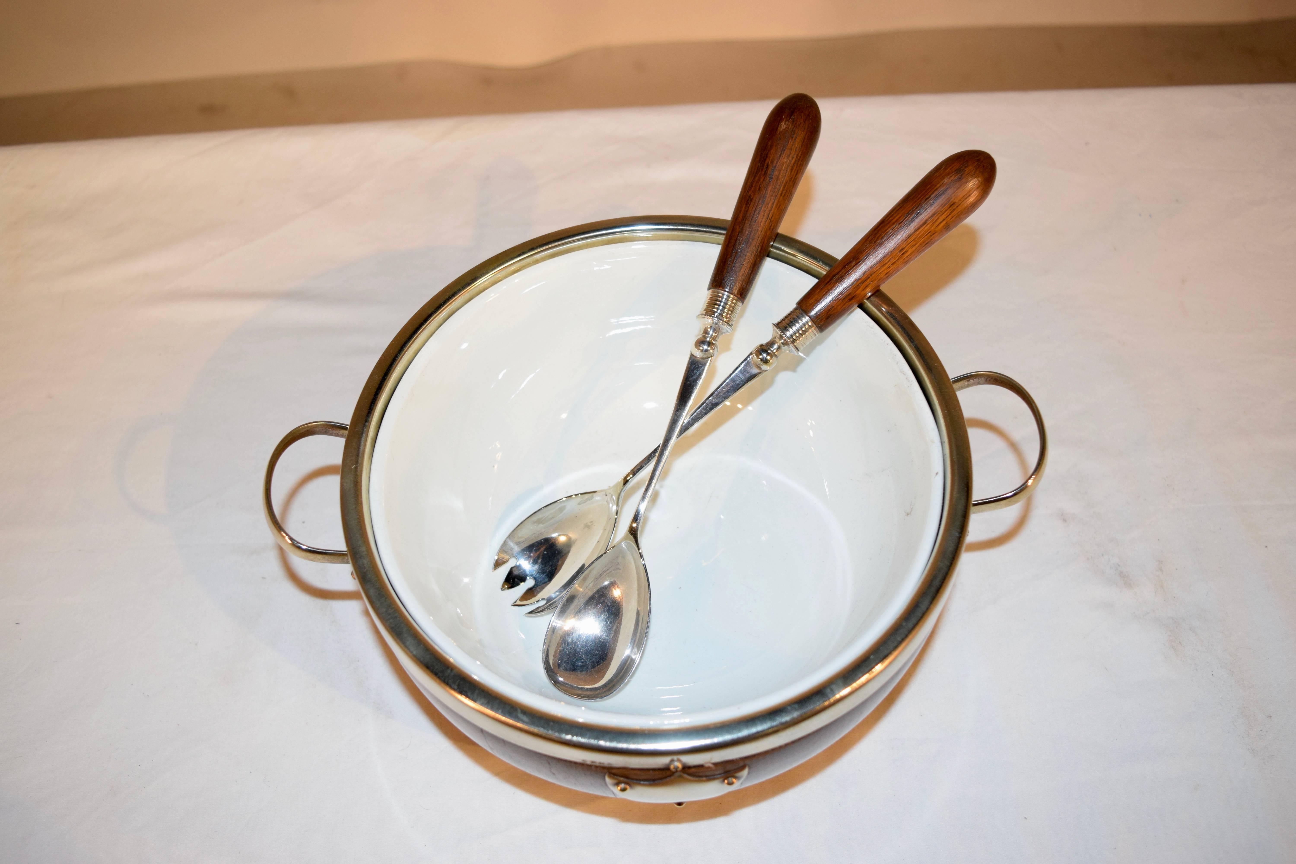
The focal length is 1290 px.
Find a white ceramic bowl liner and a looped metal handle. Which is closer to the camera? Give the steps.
White ceramic bowl liner: at (723, 505), depth ≈ 54.3 cm
Looped metal handle: at (270, 504), depth ≈ 46.0 cm
Comparison: 46.0 < 54.3
Closer to the camera: looped metal handle
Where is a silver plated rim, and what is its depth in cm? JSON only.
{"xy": [693, 735], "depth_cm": 39.9}
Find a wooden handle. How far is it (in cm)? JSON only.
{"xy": [766, 192], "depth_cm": 50.1}
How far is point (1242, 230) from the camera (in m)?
0.637
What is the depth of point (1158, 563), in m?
0.542
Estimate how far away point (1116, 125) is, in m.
0.673
